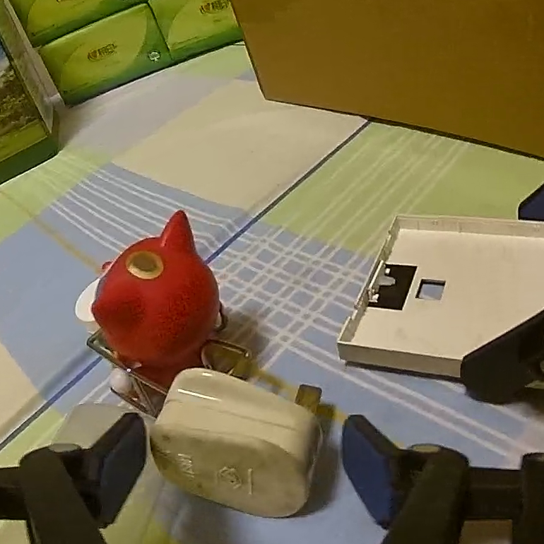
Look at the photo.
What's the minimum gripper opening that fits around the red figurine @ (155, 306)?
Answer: Approximately 4.5 centimeters.
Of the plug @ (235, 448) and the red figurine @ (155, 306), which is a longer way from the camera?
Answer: The red figurine.
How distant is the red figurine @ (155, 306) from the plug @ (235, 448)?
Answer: Approximately 5.5 centimeters.
